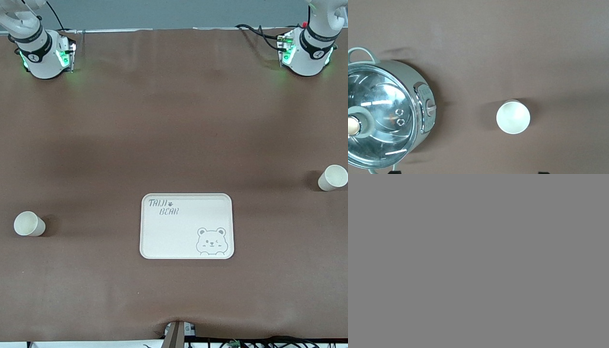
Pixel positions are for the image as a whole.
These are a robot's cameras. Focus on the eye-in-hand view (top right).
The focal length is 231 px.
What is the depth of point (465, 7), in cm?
57.5
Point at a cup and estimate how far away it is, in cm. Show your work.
Position in the image: (513, 117)
Endpoints: (501, 129), (525, 105)
Size in pixels = √((525 - 501)² + (129 - 105)²) = 34 px
Real size ≈ 7.8 cm
Distance from the camera = focal length · real size / size in pixels = 231 · 7.8 / 34 = 53.0 cm
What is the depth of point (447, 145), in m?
0.65
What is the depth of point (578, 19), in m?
0.55
